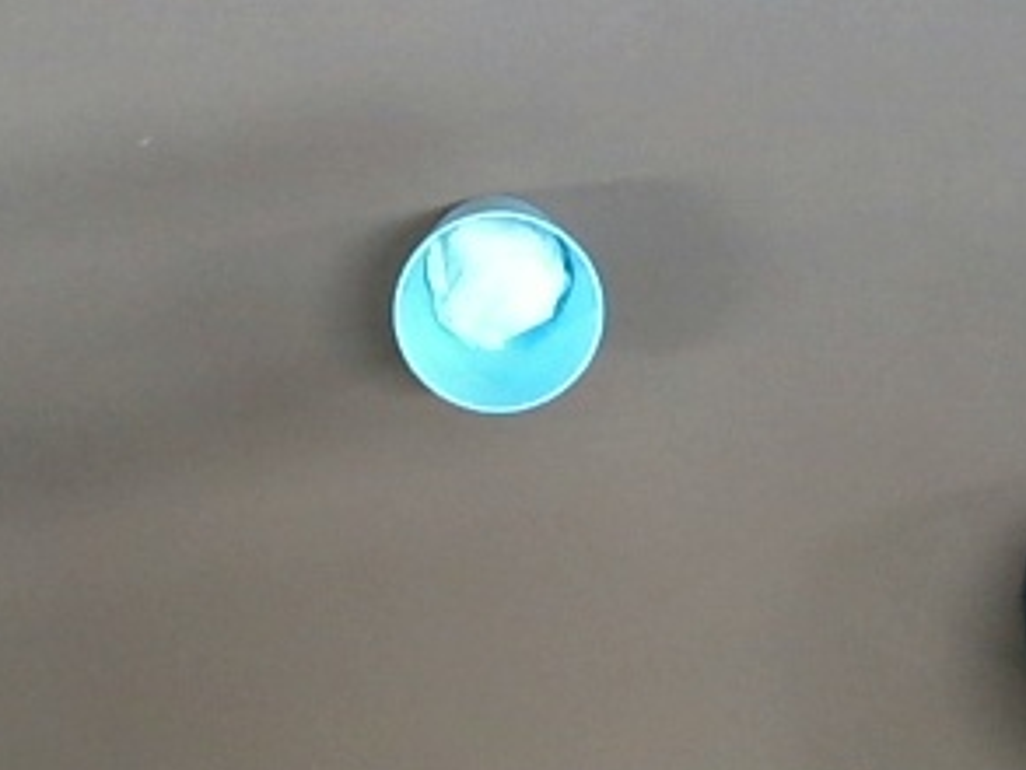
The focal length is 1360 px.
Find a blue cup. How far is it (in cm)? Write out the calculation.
Position in the image: (484, 376)
Opposite edges: (425, 239), (569, 383)
Apparent span = sqrt((569 - 425)^2 + (383 - 239)^2) = 204 px
Real span: about 8.4 cm
Distance from the camera = focal length * real span / apparent span = 1360 * 8.4 / 204 = 56.0 cm
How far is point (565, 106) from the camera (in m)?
0.558
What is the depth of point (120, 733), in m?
0.641
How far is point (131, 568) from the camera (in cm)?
61.6
